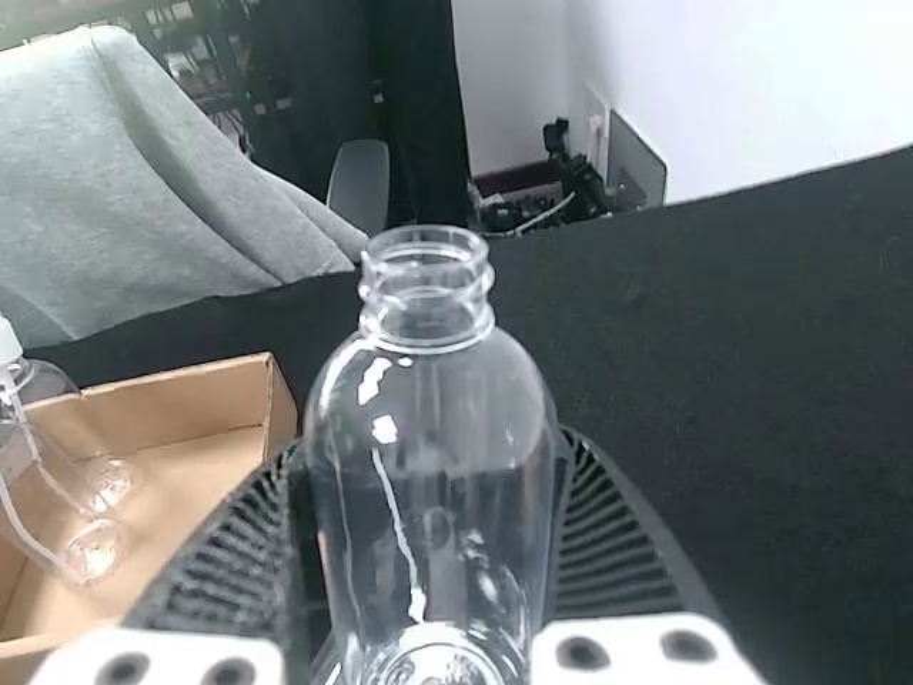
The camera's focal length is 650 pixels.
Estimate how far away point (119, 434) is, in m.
0.375
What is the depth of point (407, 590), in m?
0.109
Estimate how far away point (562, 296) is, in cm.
41.5
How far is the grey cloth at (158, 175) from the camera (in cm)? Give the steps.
True span ≈ 18.2 cm
Endpoints: (122, 30), (189, 300)
Span in pixels = √((189 − 122)² + (300 − 30)²) = 278 px
Depth = focal length × true span ÷ span in pixels = 650 × 18.2 ÷ 278 = 42.6 cm
